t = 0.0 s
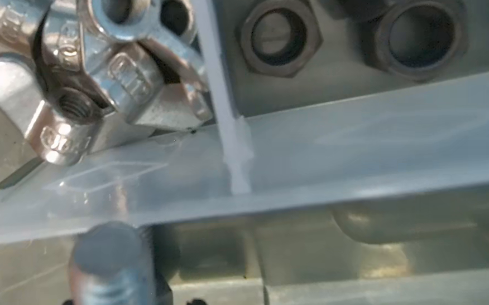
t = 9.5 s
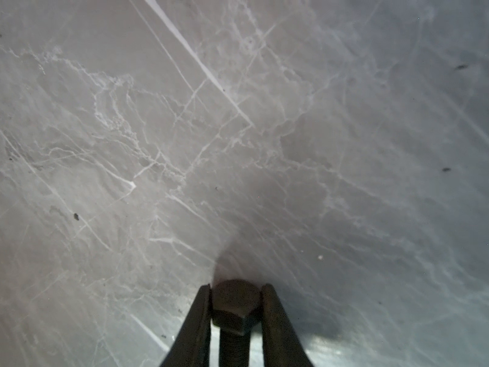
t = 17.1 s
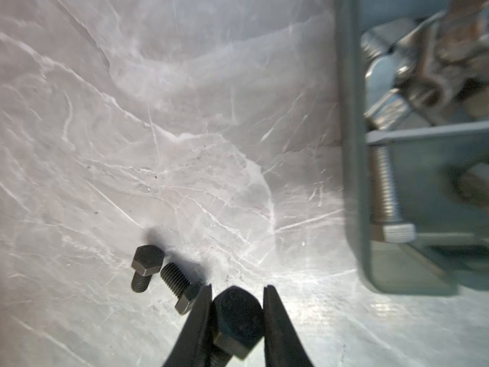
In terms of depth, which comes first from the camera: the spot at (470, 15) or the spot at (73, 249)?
The spot at (470, 15) sits closer.
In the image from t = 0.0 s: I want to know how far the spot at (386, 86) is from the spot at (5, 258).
roughly 15.4 centimeters
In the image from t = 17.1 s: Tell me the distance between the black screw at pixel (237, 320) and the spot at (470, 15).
14.7 centimeters
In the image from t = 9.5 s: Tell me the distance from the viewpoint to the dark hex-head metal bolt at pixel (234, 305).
Depth: 8.8 centimeters.
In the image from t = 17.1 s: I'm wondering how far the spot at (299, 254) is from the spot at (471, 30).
Just about 13.6 centimeters.
